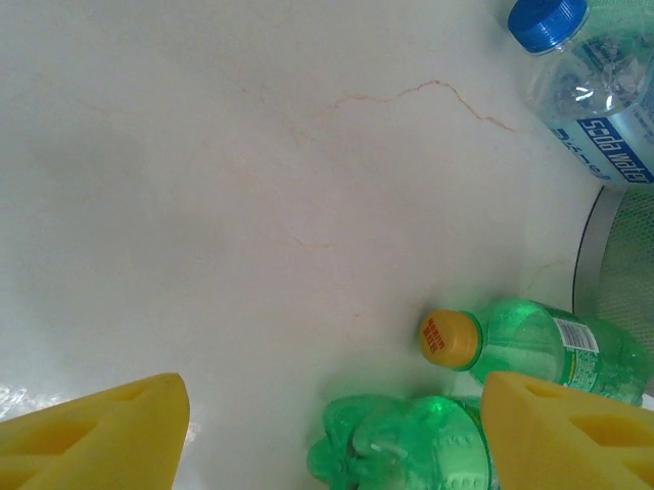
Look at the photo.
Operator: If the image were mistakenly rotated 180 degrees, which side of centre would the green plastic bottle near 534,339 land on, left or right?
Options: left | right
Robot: left
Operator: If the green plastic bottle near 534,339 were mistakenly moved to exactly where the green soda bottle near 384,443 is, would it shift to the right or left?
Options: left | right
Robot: left
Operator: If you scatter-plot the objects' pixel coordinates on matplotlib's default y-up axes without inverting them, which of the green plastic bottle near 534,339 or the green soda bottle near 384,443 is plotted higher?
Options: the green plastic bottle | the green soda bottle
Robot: the green soda bottle
